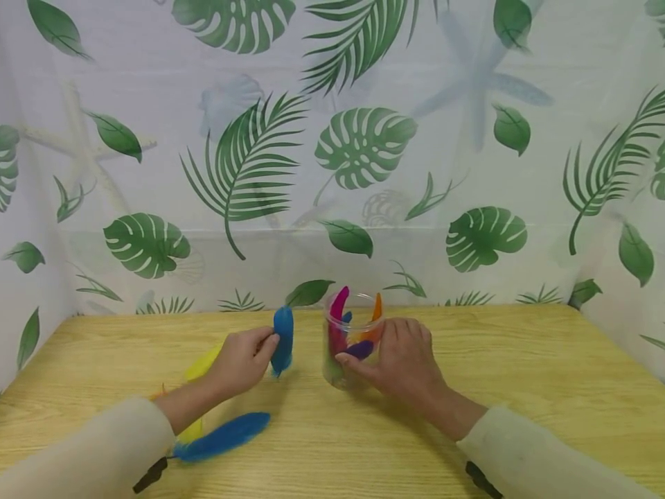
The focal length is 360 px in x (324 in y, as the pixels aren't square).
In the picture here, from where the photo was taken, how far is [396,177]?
22.65 inches

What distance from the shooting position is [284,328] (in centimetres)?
50.0

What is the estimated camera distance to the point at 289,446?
17.98 inches

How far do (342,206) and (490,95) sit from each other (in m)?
0.270

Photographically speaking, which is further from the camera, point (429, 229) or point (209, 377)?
point (429, 229)

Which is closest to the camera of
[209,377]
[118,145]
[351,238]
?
[209,377]

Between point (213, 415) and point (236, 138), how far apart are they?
17.35 inches

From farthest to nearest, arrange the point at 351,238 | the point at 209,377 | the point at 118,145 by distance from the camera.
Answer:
the point at 351,238, the point at 118,145, the point at 209,377

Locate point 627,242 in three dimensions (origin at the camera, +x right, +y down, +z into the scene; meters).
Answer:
(0.461, -0.012, 0.623)

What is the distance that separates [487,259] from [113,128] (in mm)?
666

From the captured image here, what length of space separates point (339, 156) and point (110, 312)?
55.2 centimetres

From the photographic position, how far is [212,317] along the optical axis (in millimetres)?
677

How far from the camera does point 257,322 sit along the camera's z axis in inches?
26.02

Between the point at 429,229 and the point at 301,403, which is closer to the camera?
the point at 301,403

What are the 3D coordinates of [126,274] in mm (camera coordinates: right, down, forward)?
(-381, 52, 624)

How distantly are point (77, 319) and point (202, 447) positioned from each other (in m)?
0.421

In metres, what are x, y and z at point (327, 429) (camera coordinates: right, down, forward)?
(-0.008, 0.265, 0.481)

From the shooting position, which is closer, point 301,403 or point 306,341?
point 301,403

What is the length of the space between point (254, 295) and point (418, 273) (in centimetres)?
31.2

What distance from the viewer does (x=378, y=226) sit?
61.7 centimetres

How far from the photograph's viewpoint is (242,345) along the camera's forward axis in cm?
44.0

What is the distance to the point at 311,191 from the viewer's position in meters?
0.568

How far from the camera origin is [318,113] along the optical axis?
0.511m
